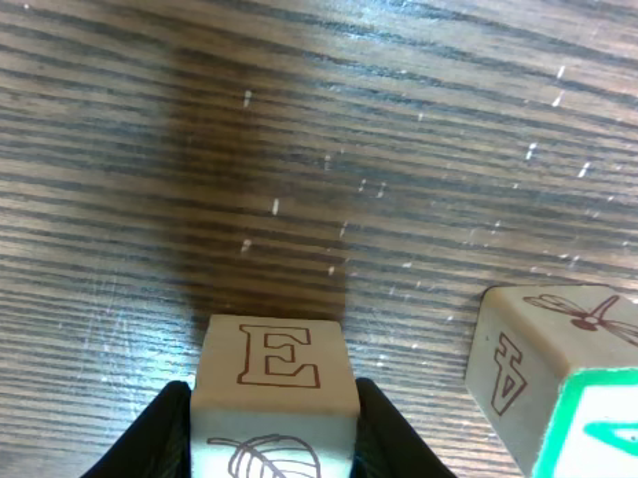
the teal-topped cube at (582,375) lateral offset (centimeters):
5.7 right
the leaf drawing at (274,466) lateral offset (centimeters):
0.4 right
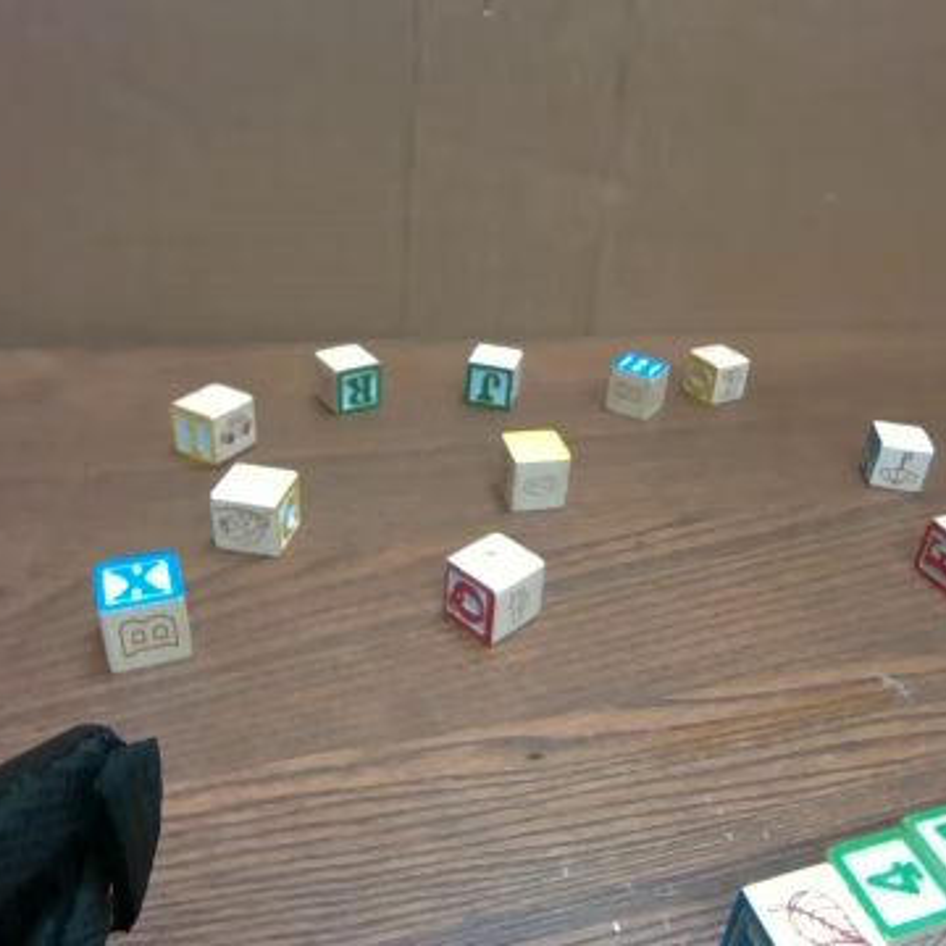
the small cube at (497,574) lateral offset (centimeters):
2.1 left
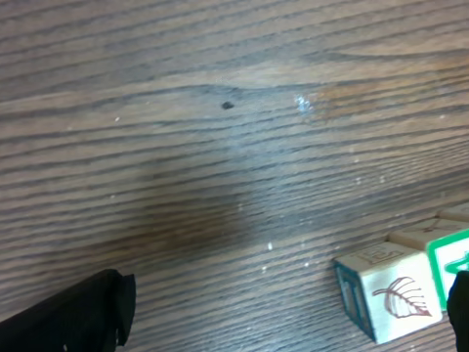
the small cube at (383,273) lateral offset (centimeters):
4.2 right
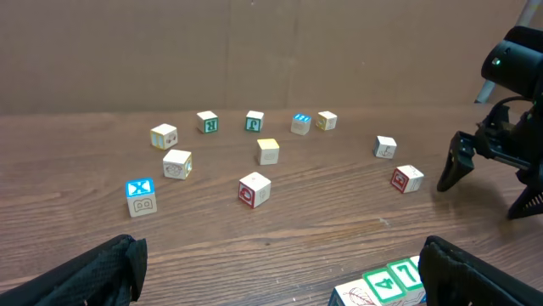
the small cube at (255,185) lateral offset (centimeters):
2.1 left
